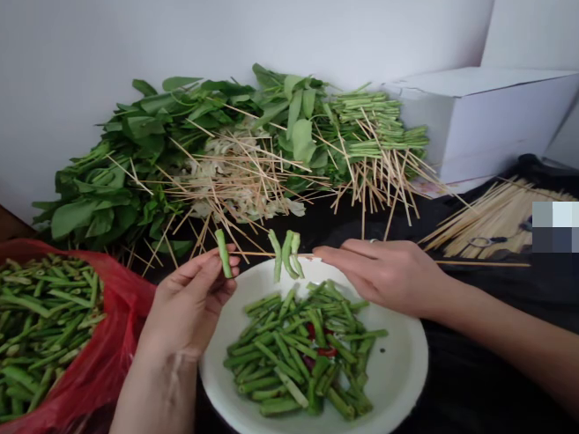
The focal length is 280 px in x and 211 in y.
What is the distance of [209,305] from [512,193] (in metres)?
0.525

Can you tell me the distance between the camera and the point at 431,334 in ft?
1.025

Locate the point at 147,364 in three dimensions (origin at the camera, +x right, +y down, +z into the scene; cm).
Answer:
(-11.2, 15.1, 22.6)

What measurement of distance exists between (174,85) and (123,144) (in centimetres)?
18.1

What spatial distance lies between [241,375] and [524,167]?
60.3cm

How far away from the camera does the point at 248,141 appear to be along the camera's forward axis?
52.0cm

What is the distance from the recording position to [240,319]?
1.154 ft

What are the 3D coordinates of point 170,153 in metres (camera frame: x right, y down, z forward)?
(-0.232, -0.164, 0.502)

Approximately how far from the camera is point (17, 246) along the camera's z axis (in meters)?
0.381

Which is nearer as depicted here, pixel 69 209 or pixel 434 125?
pixel 69 209

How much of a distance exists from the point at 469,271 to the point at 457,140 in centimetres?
28.8

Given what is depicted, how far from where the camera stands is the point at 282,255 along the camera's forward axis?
293 mm

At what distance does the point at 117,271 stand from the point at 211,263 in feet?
0.474

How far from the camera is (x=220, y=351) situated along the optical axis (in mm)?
309

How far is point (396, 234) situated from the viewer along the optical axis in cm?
44.7

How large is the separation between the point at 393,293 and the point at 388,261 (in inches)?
1.39

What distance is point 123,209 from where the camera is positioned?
46.7cm

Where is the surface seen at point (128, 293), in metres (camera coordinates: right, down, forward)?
(-0.183, 0.113, 0.313)

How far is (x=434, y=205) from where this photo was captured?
48.3 cm
